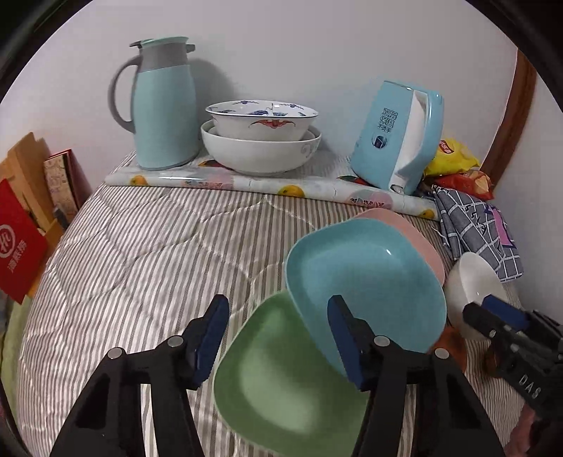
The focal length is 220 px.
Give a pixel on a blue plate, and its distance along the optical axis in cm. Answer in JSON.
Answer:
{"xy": [366, 277], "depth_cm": 18.9}

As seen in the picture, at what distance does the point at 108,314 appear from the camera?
0.171 metres

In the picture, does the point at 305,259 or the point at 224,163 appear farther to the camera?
the point at 224,163

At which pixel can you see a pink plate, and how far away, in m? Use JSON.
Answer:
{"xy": [408, 229], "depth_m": 0.265}

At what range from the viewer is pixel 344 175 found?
14.97 inches

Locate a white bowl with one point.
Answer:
[472,285]

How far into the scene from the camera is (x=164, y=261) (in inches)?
8.79

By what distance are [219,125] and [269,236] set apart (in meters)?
0.179

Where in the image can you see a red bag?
[17, 246]

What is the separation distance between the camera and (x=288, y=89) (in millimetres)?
347

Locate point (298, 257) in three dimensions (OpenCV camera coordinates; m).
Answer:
(0.017, 0.011, 0.181)

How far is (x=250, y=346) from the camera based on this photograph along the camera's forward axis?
0.553 feet

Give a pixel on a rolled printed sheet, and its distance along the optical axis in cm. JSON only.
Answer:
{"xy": [267, 186], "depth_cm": 29.9}

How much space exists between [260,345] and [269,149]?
0.737 ft

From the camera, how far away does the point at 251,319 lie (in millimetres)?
169

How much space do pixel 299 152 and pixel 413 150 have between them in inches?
7.00

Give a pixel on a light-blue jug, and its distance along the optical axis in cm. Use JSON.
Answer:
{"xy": [162, 105], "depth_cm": 25.0}

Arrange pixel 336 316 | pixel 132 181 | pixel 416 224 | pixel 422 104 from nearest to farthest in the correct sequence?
1. pixel 336 316
2. pixel 422 104
3. pixel 132 181
4. pixel 416 224

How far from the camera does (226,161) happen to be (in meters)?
0.283

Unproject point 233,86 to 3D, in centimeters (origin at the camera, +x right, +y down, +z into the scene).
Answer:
(-8.8, -31.3, 33.9)

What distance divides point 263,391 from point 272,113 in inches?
17.12

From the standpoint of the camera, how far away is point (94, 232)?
0.763ft
